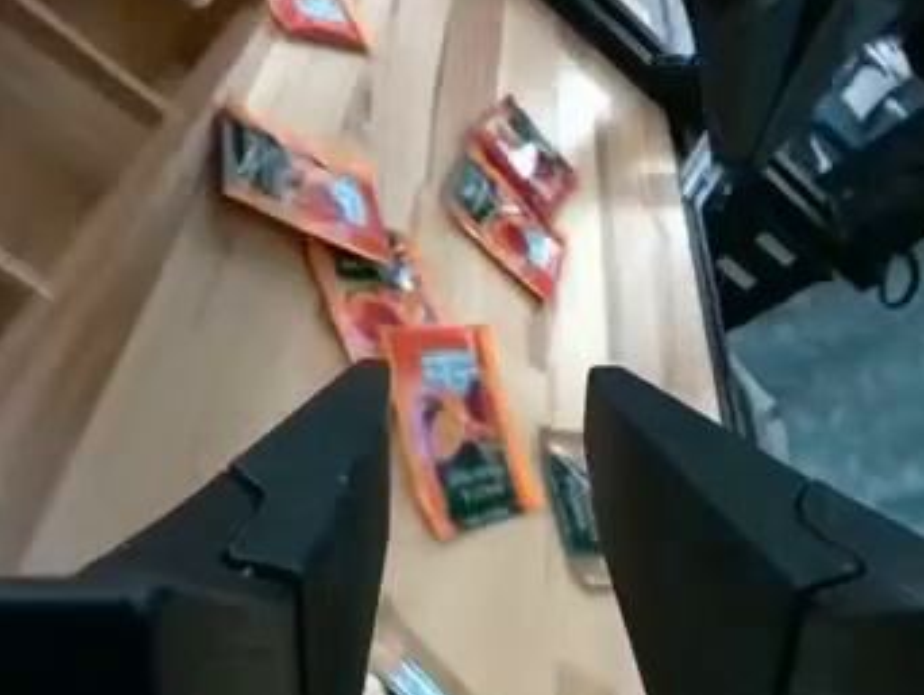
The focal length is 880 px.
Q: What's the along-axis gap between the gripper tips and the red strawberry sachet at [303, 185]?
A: 236 mm
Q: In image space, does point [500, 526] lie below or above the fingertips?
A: below
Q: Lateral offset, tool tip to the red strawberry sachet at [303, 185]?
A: 59 mm to the left
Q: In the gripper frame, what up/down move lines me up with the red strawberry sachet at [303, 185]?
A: 35 mm down
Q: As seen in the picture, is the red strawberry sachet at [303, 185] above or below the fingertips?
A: above
